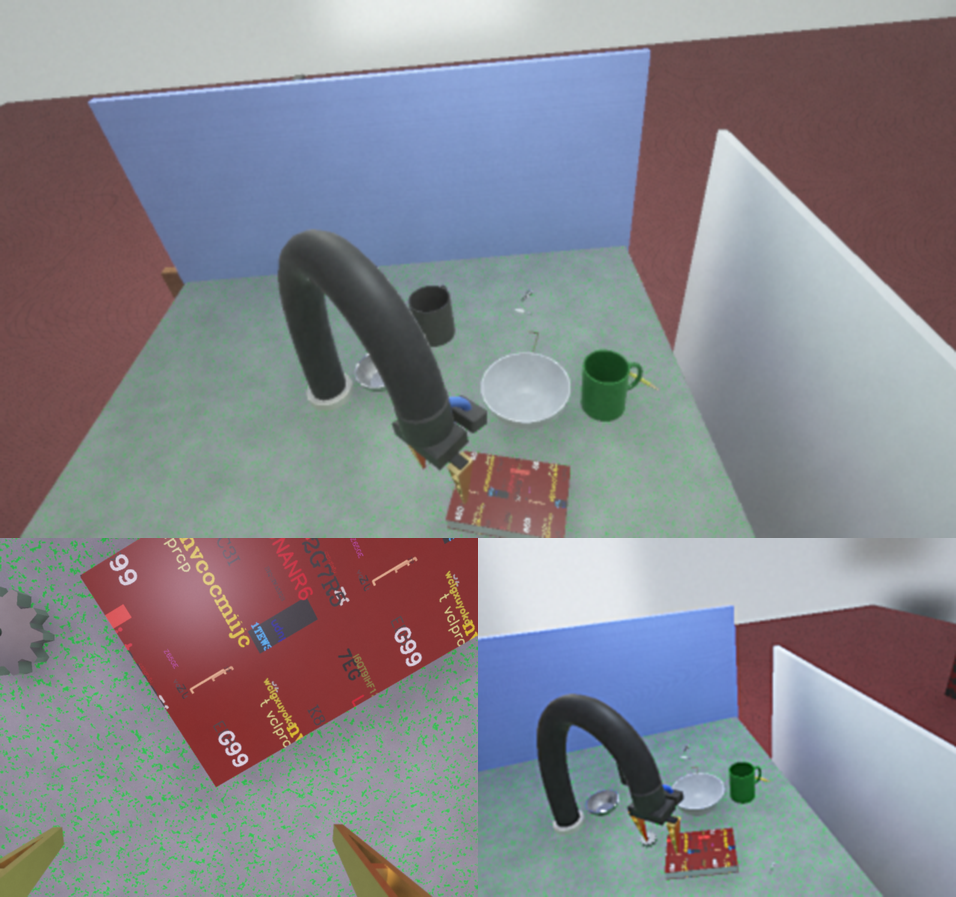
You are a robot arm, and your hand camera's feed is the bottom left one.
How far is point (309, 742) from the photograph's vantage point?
209mm

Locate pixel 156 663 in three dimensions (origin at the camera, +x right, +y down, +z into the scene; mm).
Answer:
(-41, -27, 167)

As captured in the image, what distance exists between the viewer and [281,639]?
0.555ft

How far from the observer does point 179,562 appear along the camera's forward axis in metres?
0.159

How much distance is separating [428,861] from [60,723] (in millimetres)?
262

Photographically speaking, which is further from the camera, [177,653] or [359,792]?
[359,792]

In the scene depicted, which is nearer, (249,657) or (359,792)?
(249,657)

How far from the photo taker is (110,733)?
0.650 ft

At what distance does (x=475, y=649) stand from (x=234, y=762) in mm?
166

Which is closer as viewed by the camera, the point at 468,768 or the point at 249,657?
the point at 249,657

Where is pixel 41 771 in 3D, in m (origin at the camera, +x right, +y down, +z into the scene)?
(-0.120, 0.033, 0.200)

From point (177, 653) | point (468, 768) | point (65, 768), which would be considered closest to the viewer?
point (177, 653)

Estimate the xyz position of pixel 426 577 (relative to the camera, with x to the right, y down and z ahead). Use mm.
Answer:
(96, -71, 169)

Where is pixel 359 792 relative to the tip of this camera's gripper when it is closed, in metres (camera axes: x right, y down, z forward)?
(0.092, 0.012, 0.112)

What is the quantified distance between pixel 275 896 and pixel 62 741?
0.173m

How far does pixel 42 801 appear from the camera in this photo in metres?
0.203

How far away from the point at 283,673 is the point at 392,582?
72 millimetres

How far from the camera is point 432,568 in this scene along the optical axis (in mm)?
168

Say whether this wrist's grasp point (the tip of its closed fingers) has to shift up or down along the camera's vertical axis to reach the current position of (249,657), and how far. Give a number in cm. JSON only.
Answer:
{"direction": "up", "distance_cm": 6.8}

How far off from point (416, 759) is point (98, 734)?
0.666ft

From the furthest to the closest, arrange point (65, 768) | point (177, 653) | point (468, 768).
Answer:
1. point (468, 768)
2. point (65, 768)
3. point (177, 653)

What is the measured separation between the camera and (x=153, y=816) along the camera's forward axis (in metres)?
0.211

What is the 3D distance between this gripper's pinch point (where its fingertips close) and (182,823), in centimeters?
11.4

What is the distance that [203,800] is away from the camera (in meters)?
0.211

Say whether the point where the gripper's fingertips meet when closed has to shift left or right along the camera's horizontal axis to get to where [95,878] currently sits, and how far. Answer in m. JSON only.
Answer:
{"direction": "left", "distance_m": 0.081}

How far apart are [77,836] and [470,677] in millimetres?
268

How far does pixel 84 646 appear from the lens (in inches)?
7.38
